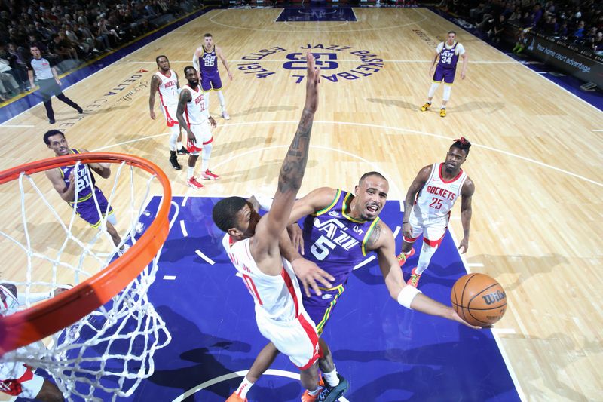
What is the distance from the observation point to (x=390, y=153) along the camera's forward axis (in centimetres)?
683

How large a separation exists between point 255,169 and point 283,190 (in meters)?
4.85

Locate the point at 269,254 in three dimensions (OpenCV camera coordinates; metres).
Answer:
(-0.18, 0.30, 2.00)

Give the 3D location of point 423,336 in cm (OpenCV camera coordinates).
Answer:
(125, 137, 362)

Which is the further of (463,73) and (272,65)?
(272,65)

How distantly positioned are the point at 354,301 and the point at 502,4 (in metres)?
18.0

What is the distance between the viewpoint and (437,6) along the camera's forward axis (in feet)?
74.1

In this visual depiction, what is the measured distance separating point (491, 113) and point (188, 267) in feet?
25.3

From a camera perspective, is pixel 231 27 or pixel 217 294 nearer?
pixel 217 294

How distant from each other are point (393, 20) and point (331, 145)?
14.7 meters

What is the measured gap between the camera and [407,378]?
10.7 feet

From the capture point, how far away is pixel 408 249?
4.31m

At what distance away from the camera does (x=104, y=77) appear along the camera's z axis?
37.0 feet

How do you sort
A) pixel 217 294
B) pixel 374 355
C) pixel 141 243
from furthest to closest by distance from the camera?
pixel 217 294 > pixel 374 355 > pixel 141 243

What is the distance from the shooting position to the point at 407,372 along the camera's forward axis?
3301mm

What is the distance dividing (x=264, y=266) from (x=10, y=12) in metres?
18.4

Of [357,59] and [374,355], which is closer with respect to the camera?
[374,355]

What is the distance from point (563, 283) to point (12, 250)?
6985 millimetres

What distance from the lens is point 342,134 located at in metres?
7.57

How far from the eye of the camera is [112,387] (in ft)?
10.4

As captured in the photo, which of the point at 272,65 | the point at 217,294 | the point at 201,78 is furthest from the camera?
the point at 272,65

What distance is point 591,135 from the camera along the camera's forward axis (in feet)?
24.5

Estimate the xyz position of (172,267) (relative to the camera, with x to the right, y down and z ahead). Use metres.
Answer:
(-1.59, 0.82, 4.41)
